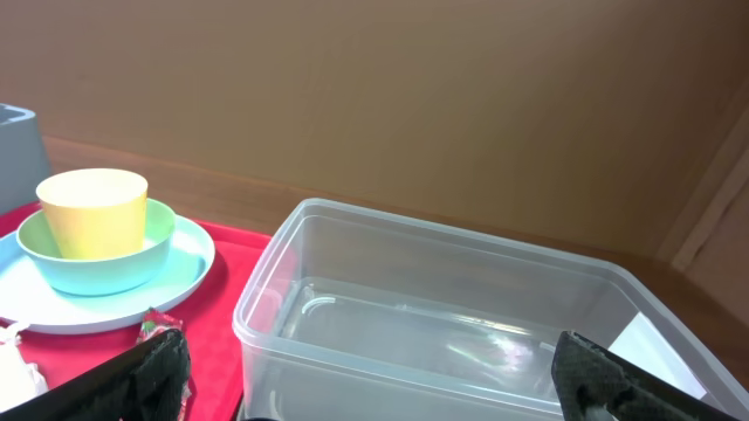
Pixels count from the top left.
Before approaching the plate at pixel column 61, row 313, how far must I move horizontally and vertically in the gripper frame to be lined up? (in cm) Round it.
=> left: 25 centimetres / down: 13 centimetres
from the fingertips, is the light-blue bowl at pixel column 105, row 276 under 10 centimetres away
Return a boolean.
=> false
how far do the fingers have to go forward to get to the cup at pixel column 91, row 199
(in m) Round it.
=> about 0.20 metres
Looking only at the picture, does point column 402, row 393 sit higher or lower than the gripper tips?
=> lower
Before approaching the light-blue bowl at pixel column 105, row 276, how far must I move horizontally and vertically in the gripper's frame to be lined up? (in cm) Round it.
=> left: 22 centimetres / down: 11 centimetres
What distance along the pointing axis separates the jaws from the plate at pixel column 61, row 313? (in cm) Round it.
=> about 16 centimetres
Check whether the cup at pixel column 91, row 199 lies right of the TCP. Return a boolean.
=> false
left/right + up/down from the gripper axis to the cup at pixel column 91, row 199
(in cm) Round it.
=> left: 22 centimetres / down: 5 centimetres
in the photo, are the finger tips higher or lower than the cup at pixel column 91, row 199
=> lower
